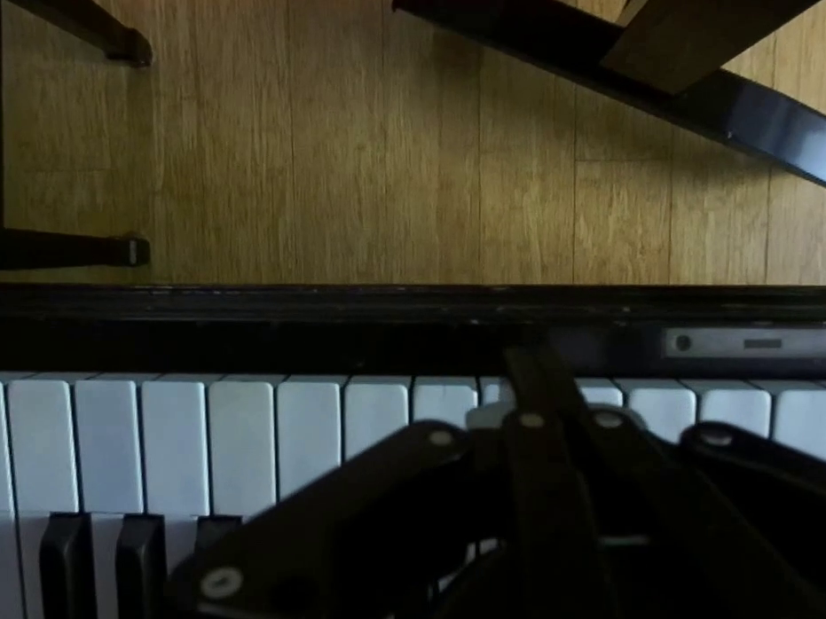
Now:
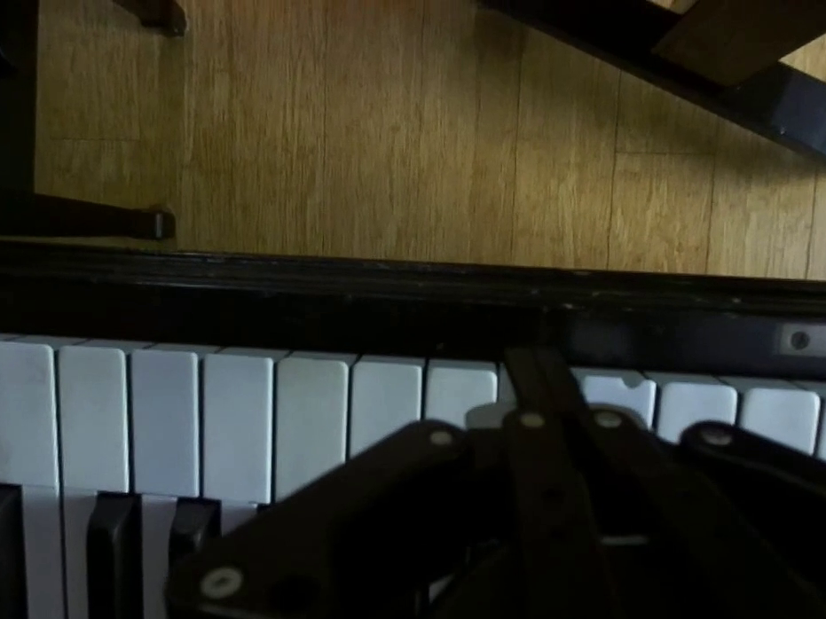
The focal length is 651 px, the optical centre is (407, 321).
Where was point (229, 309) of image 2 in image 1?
[166, 339]
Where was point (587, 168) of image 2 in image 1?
[549, 178]
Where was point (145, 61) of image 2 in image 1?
[114, 92]
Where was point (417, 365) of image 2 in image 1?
[337, 383]
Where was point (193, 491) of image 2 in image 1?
[138, 508]
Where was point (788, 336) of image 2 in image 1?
[673, 340]
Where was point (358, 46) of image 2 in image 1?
[321, 69]
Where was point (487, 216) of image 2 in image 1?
[454, 229]
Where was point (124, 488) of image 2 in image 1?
[74, 508]
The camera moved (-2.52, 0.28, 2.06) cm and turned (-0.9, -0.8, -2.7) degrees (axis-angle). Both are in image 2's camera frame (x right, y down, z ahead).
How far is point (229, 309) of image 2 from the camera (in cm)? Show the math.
Same point in image 1: (166, 339)
Lens distortion: small
Corrected for the turn = (166, 339) rotated by (0.9, 0.8, 2.7) degrees = (176, 318)
Shift in x = 176 - 229 = -53 px
Pixels from centre = 176 - 407 = -231 px
Depth = (focal length × move right - pixels from centre × move ahead) / shift = (651 × (-2.52) - (-231) × 2.06) / (-53) = (-1640.52 - (-475.86)) / (-53) = -1164.66 / (-53) = 22.0 cm
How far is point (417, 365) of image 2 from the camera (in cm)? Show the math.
Same point in image 1: (337, 383)
Lens distortion: small
Corrected for the turn = (337, 383) rotated by (0.9, 0.8, 2.7) degrees = (344, 369)
Shift in x = 344 - 417 = -73 px
Pixels from centre = 344 - 407 = -63 px
Depth = (focal length × move right - pixels from centre × move ahead) / shift = (651 × (-2.52) - (-63) × 2.06) / (-73) = (-1640.52 - (-129.78)) / (-73) = -1510.74 / (-73) = 20.7 cm
